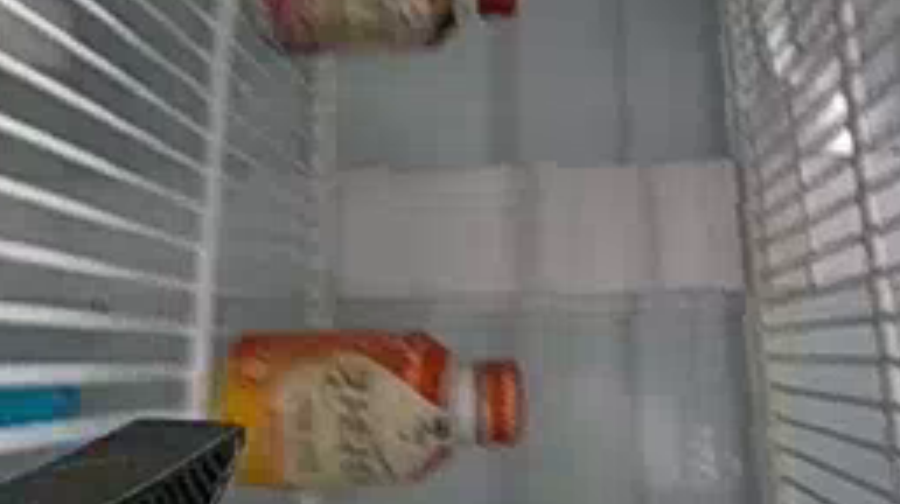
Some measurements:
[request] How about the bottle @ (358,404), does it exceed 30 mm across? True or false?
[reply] True.
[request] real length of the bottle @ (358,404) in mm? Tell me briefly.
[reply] Estimated 126 mm.
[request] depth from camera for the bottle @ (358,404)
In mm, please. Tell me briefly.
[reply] Looks like 309 mm.
